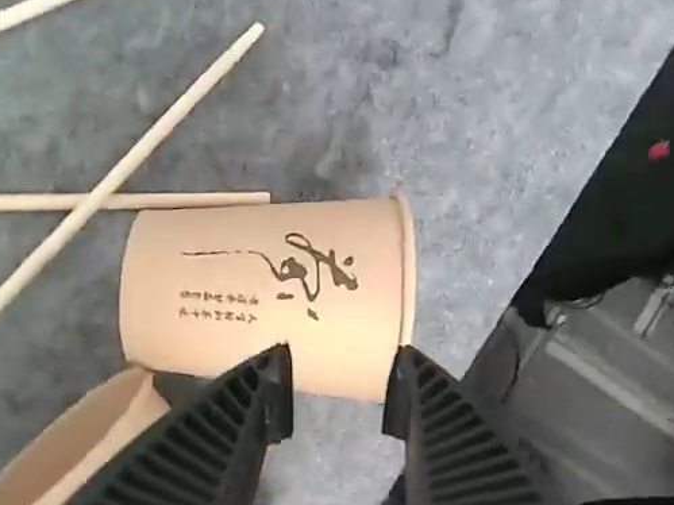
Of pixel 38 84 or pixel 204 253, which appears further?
pixel 38 84

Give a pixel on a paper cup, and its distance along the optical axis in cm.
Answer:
[264,295], 17.8 cm

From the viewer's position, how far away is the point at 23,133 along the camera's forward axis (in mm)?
224

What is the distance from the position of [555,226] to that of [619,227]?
0.576 metres

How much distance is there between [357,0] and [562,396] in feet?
3.072

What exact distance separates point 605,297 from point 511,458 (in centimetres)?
104.7

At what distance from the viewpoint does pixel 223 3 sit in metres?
0.238

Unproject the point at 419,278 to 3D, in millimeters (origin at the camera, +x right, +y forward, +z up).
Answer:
(34, 253, -11)

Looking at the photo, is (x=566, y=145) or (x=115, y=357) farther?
(x=566, y=145)

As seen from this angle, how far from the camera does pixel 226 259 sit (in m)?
0.182

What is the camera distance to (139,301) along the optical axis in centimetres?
18.7

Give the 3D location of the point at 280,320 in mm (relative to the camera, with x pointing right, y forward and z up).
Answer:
(-17, 178, -20)

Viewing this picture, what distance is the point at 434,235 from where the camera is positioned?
0.255m

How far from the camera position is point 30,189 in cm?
22.4

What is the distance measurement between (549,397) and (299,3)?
936mm

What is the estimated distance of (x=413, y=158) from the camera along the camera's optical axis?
253mm

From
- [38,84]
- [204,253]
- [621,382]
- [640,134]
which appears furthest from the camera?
[621,382]

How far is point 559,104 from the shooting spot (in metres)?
0.265

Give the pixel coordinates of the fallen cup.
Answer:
(219,292)
